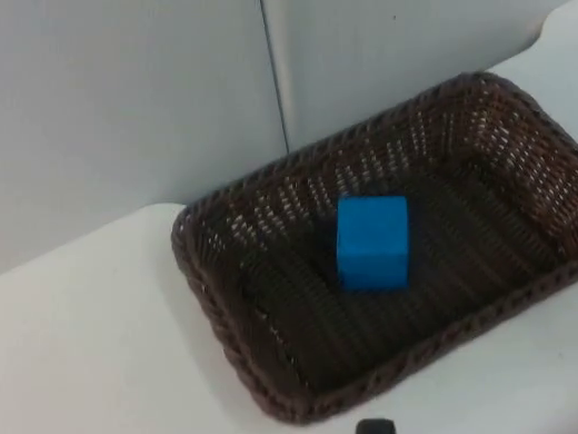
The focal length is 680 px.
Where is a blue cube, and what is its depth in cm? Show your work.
Position in the image: (371, 245)
Edge pixels: (372, 197), (372, 289)
Apparent size = 289 − 197 = 92 px
Actual size ≈ 6.8 cm
Depth = focal length × actual size ÷ apparent size = 680 × 6.8 ÷ 92 = 50.3 cm
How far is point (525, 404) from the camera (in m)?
0.480
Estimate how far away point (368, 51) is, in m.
0.573
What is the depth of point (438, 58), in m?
0.631
